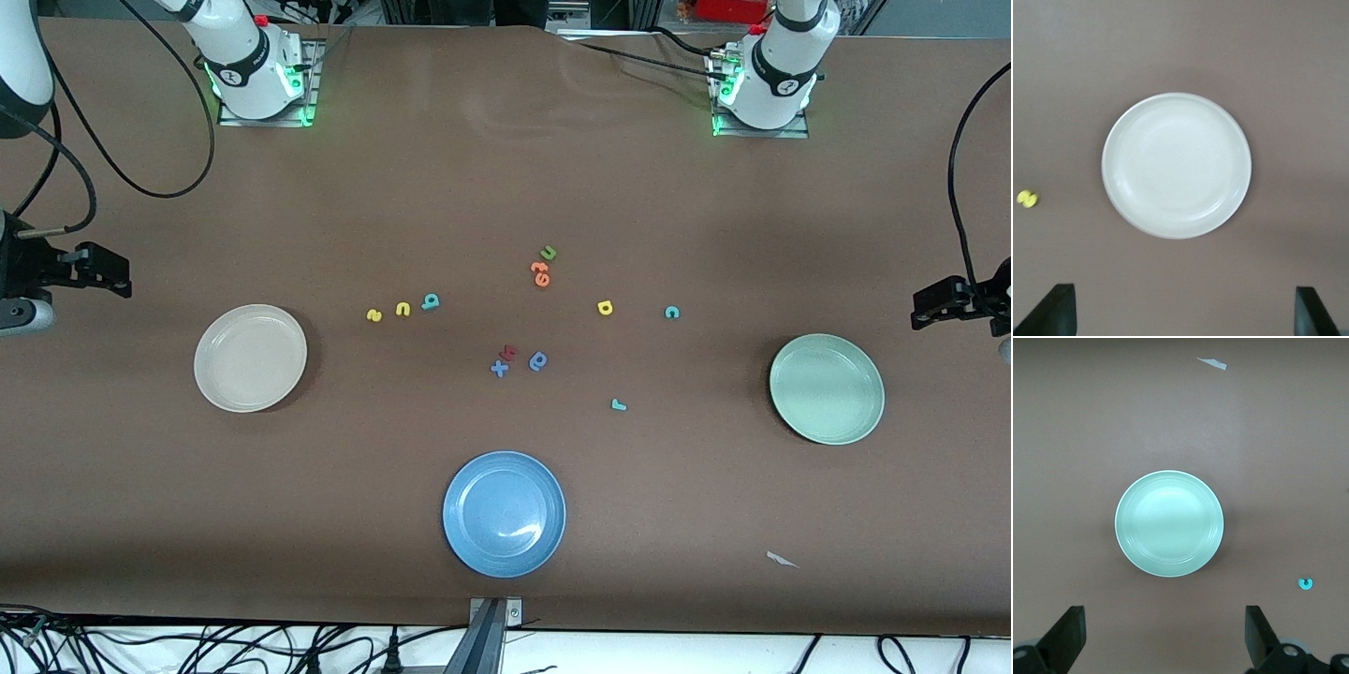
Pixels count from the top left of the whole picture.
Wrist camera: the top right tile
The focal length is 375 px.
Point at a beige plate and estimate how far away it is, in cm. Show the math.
Pixel: (1175, 166)
Edges: (1124, 113), (1228, 218)
Apparent size = sqrt((1228 - 1124)**2 + (218 - 113)**2) = 148 px
True size ~ 19.9 cm
Depth = focal length * true size / apparent size = 375 * 19.9 / 148 = 50.4 cm
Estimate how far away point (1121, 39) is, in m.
0.49
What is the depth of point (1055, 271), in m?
0.56
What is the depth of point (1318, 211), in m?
0.54
